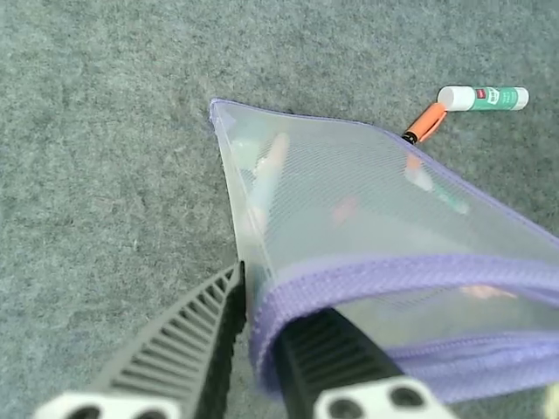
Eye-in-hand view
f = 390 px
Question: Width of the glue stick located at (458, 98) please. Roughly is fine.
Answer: 2 cm.

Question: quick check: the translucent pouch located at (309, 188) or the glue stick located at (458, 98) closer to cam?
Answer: The translucent pouch.

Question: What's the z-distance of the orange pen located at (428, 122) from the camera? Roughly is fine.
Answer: 32 cm.

